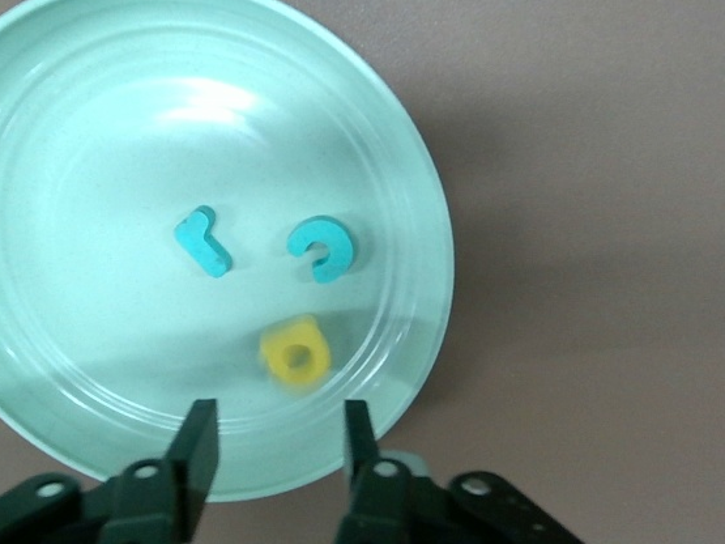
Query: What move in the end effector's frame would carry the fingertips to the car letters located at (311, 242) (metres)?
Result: The gripper should go 0.01 metres to the right, 0.06 metres up and 0.03 metres forward.
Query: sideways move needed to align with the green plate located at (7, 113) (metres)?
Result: 0.10 metres to the left, approximately.
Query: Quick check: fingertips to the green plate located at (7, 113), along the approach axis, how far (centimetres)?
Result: About 2 centimetres along the axis.
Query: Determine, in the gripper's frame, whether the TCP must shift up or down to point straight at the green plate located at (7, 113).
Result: In the gripper's own frame, the vertical direction toward the green plate located at (7, 113) is up.
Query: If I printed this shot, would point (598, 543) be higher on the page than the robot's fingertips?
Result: No.
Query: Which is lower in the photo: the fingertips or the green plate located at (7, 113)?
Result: The fingertips are lower in the photo.
